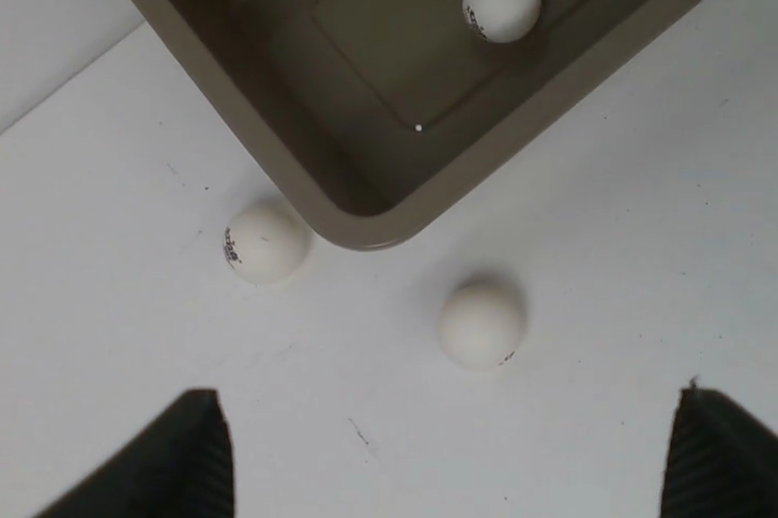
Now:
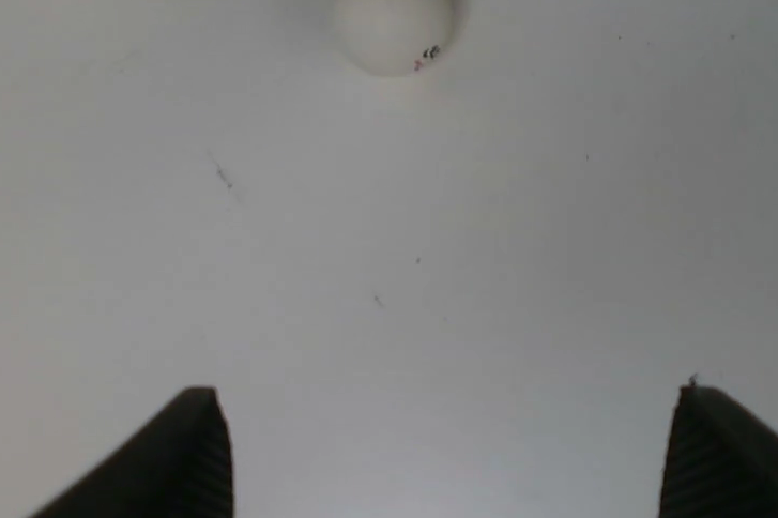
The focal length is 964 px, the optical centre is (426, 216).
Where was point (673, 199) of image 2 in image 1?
hidden
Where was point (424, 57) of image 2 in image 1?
[505, 359]
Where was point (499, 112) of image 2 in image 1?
[558, 396]
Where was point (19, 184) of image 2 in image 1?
hidden
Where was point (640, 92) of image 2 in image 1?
[657, 381]
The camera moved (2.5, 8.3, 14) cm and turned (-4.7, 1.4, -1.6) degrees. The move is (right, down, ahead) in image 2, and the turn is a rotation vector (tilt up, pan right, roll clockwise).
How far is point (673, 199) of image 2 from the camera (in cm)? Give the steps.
In image 1: hidden, so can't triangulate
Depth by eye ≈ 30.5 cm
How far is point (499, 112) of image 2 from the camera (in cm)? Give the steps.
In image 1: (558, 396)
Lens distortion: small
Corrected for the turn = (558, 396) rotated by (4.7, -1.4, 1.6) degrees = (529, 318)
Shift in y = 318 − 112 = 206 px
Pixels from centre = 318 − 216 = 102 px
Depth = (focal length × move down − pixels from centre × move ahead) / shift = (964 × 8.3 − 102 × 14) / 206 = (8001.2 − 1428) / 206 = 6573.2 / 206 = 31.9 cm
